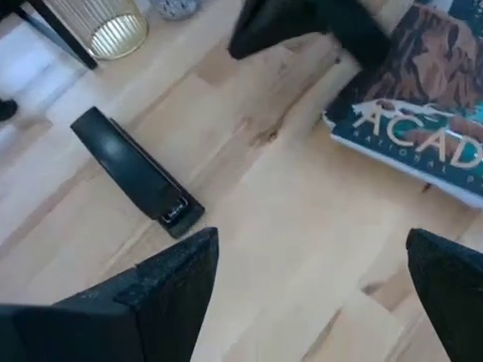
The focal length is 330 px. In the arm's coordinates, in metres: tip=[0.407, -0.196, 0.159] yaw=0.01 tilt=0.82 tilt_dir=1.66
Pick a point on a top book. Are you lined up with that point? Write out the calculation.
Top book: pixel (445, 114)
Going straight down, the gripper lands at: (303, 301)
Offset right in the picture ≈ 0.114 m
Offset up in the picture ≈ 0.129 m
Picture right, in the arm's axes = (cos(yaw), sin(yaw)) = (cos(0.01), sin(0.01)) = (1.000, 0.010)
Picture up, in the arm's axes = (-sin(yaw), cos(yaw)) = (-0.010, 1.000)
Move = offset right × picture right + offset up × picture up = 0.114 × (1.000, 0.010) + 0.129 × (-0.010, 1.000) = (0.113, 0.130) m
Goal = tip + move = (0.407, -0.196) + (0.113, 0.130) = (0.520, -0.066) m
Length of the move = √(0.113² + 0.130²) = 0.172 m
Lined up (within 0.02 m)? 0.172 ≥ 0.02, so no
